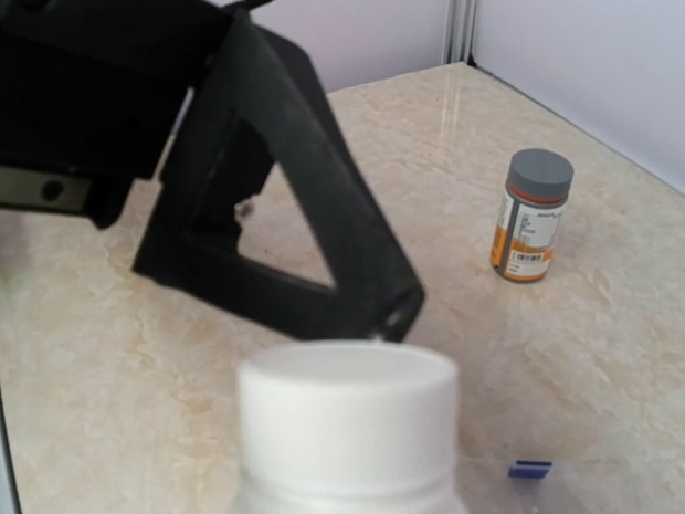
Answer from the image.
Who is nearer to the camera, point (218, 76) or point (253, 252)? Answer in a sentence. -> Between point (218, 76) and point (253, 252), the one that comes first in depth is point (218, 76).
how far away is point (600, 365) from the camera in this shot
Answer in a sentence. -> Along the camera's viewing axis, point (600, 365) is 16.5 inches out.
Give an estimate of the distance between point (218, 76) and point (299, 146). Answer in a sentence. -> The 3D distance between point (218, 76) and point (299, 146) comes to 1.3 inches.
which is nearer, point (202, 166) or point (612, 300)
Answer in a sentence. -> Of point (202, 166) and point (612, 300), the one in front from the camera's view is point (202, 166).
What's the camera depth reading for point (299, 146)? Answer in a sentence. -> Along the camera's viewing axis, point (299, 146) is 4.1 inches out.
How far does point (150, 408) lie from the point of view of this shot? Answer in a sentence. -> From the viewpoint of this photo, point (150, 408) is 15.4 inches away.
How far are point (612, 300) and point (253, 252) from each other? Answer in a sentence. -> As the crow flies, point (612, 300) to point (253, 252) is 12.9 inches.
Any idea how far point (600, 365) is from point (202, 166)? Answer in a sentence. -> The actual distance between point (600, 365) and point (202, 166) is close to 15.4 inches.
